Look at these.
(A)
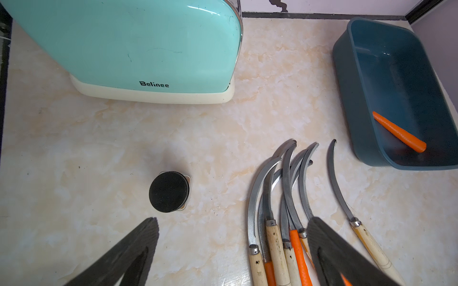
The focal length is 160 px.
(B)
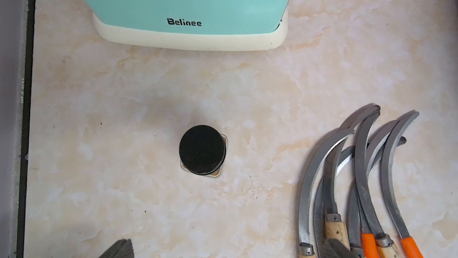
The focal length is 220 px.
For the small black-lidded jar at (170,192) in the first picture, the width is 4.3 cm.
